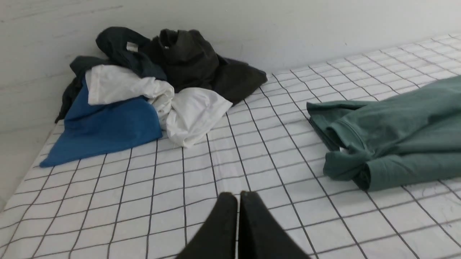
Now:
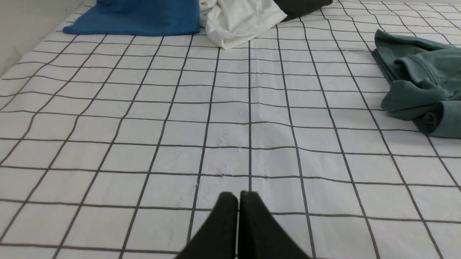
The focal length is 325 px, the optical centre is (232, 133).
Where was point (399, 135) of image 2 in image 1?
[344, 197]
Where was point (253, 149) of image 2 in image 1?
hidden
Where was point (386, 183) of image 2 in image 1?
[341, 246]
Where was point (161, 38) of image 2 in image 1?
[130, 150]
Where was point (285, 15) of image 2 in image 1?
[231, 103]
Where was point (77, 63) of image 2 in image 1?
[59, 196]
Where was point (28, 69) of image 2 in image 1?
[15, 214]
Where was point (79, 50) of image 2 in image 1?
[58, 182]
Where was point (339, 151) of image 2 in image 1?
[299, 225]
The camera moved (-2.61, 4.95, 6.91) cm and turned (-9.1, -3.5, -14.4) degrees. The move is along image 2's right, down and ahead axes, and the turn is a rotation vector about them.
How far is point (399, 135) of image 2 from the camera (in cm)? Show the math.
In image 1: (344, 197)
Lens distortion: small
Corrected for the turn = (344, 197) rotated by (9.1, 3.5, 14.4) degrees = (350, 174)
Disparity in x = 350 - 399 = -49 px
Pixels from centre = 350 - 232 = 118 px
Depth = (focal length * move right - pixels from centre * move ahead) / disparity = (325 * (-2.61) - 118 * 6.91) / (-49) = (-848.25 - 815.38) / (-49) = -1663.63 / (-49) = 34.0 cm
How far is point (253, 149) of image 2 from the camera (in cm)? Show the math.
In image 1: hidden, so can't triangulate
Depth by eye: about 32.8 cm
